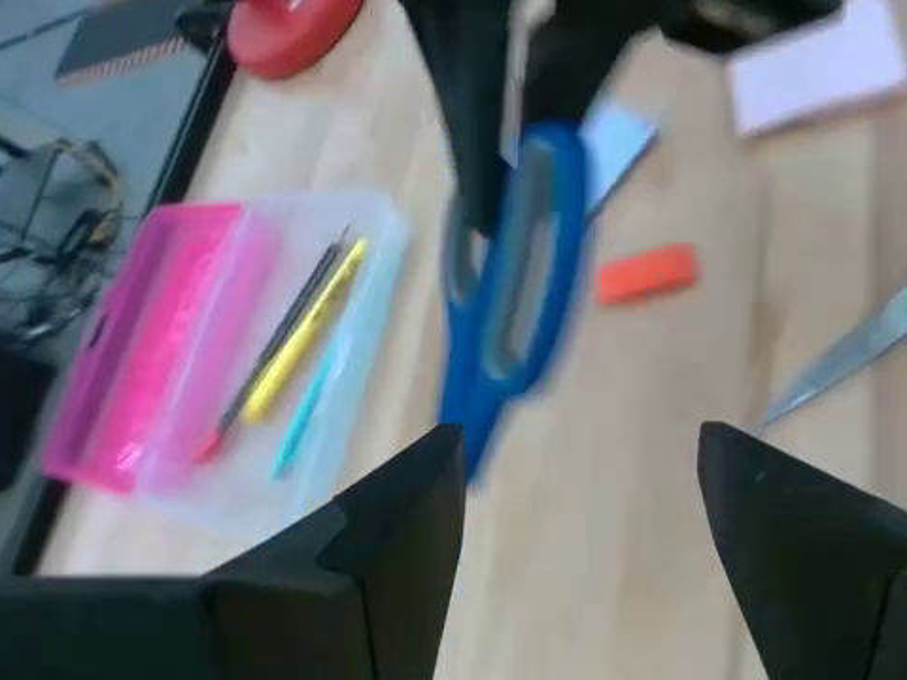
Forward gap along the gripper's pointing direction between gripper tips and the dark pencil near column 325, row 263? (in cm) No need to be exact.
31 centimetres ahead.
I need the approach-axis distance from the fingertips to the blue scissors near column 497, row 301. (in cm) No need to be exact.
I'd say 5 centimetres.
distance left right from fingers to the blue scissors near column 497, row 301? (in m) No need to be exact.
It comes to 0.02 metres left.
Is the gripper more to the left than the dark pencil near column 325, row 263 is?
No
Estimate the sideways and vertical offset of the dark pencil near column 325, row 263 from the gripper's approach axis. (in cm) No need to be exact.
It's 15 centimetres left and 3 centimetres down in the gripper's frame.
